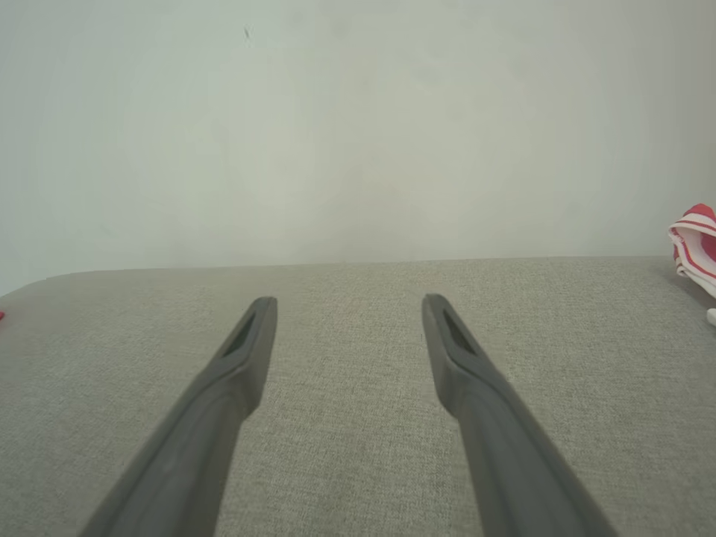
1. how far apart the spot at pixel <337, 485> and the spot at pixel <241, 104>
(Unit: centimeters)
48.3cm
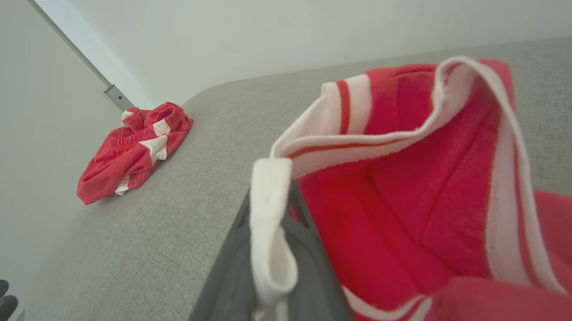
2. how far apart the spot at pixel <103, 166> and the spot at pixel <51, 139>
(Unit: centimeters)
66.8cm
